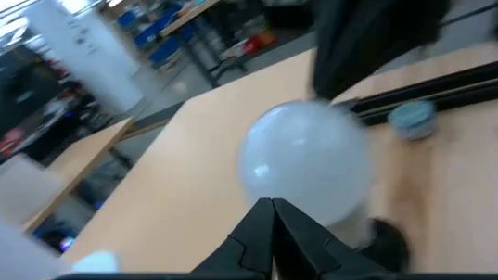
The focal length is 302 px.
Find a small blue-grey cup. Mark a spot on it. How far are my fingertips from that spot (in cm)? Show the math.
Where the fingertips would meet: pixel (272, 210), depth ≈ 11.0 cm
Small blue-grey cup: pixel (411, 117), depth ≈ 46.2 cm
Ahead = object depth − fingertip depth = 46.2 − 11.0 = 35.2 cm
Right of the fingertips ≈ 24.7 cm
Down from the fingertips ≈ -8.1 cm
Total distance = √(ahead² + right² + down²) = √(35.2² + 24.7² + (-8.1)²) = 43.8 cm
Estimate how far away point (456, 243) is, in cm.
33.5
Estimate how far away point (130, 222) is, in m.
0.80
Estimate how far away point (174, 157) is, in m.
0.96
